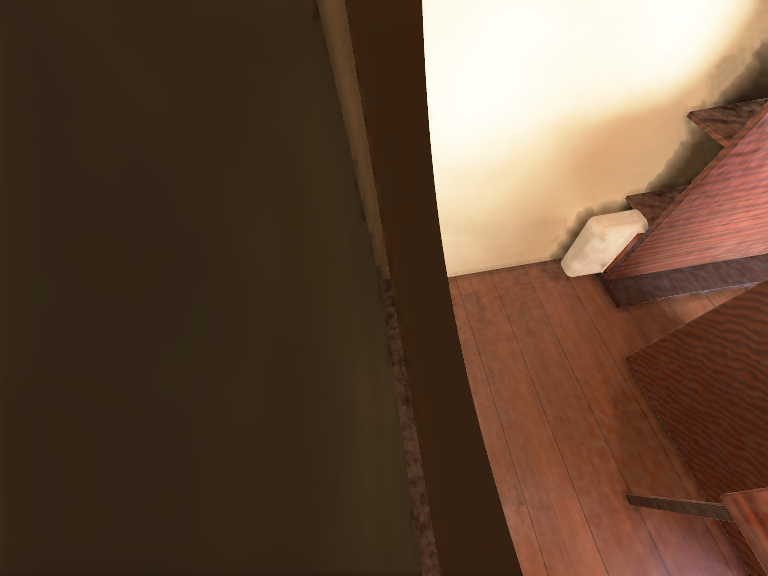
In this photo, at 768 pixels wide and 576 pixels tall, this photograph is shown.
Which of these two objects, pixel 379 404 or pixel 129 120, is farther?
pixel 379 404

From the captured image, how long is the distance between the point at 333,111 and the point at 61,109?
2.792 feet

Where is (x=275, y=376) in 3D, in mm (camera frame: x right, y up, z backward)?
(-64, -52, -175)

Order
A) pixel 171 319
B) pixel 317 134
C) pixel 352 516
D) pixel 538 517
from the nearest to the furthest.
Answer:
pixel 171 319
pixel 352 516
pixel 317 134
pixel 538 517

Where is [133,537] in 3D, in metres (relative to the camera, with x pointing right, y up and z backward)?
(-0.065, -0.064, -0.076)

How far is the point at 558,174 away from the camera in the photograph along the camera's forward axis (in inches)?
56.61

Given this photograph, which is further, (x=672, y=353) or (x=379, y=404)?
(x=672, y=353)

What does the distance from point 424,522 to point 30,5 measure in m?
1.793

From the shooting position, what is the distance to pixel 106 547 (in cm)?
7.0

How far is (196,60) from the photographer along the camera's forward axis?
0.480ft

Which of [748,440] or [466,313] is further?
[466,313]

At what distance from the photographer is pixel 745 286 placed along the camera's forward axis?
1.806 m

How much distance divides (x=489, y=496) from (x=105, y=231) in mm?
110

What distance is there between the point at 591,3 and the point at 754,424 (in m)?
1.556

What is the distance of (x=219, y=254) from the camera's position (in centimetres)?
13.8

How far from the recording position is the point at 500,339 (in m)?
1.817

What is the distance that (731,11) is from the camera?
0.961 m

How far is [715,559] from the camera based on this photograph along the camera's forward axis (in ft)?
4.043

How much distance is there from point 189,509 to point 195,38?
0.677 ft

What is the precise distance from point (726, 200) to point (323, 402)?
204.3 centimetres

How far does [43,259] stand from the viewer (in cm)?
6.7

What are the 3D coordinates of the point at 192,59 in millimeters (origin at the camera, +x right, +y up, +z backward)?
(-92, 110, -143)

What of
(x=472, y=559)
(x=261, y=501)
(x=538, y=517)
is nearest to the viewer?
(x=472, y=559)
